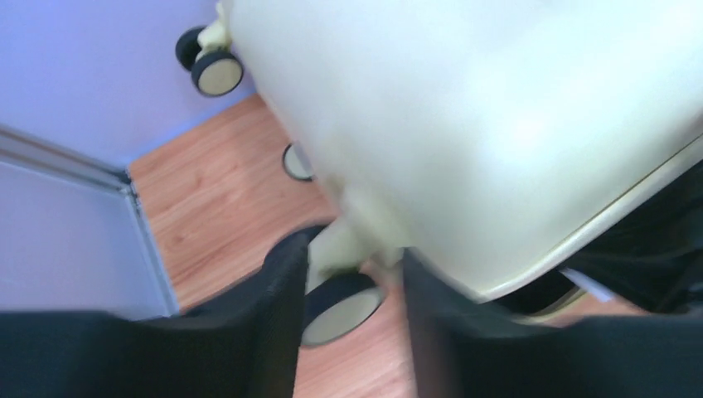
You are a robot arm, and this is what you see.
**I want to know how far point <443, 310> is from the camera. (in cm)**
8.2 cm or so.

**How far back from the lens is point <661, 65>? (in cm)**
Point <661, 65> sits about 15.3 cm away.

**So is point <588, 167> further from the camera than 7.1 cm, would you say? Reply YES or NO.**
YES

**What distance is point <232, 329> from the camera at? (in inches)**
2.4 in, roughly.

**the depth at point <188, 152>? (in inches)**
About 21.3 in from the camera.

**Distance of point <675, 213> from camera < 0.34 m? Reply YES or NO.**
YES

